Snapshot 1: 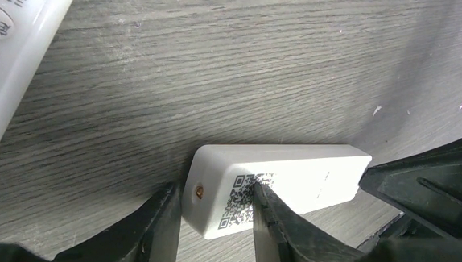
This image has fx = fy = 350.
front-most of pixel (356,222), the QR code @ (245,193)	QR code @ (245,193)
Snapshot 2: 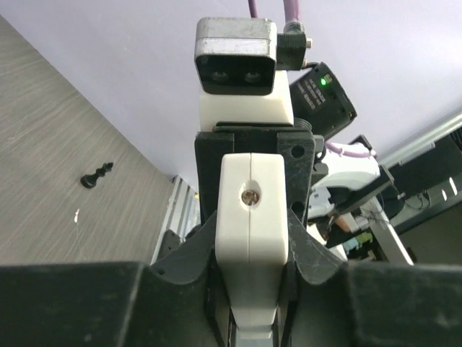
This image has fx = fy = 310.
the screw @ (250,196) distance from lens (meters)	0.093
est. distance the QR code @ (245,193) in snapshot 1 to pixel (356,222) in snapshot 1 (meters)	0.248
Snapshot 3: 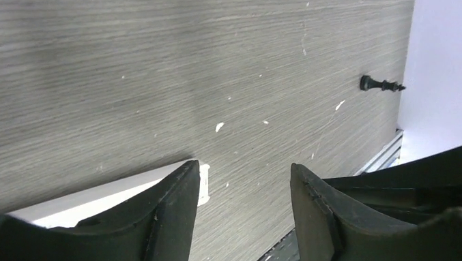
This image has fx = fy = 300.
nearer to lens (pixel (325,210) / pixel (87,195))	pixel (325,210)
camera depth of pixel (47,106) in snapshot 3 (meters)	0.173
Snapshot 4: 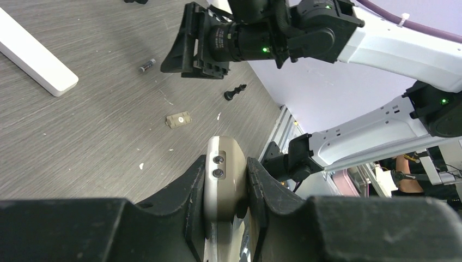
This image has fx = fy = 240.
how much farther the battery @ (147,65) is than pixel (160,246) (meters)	0.389
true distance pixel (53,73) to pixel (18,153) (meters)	0.108
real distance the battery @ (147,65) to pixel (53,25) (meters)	0.147
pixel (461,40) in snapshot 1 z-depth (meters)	0.306
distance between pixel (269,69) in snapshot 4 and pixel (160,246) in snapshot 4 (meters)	0.759
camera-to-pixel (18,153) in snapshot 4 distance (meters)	0.268
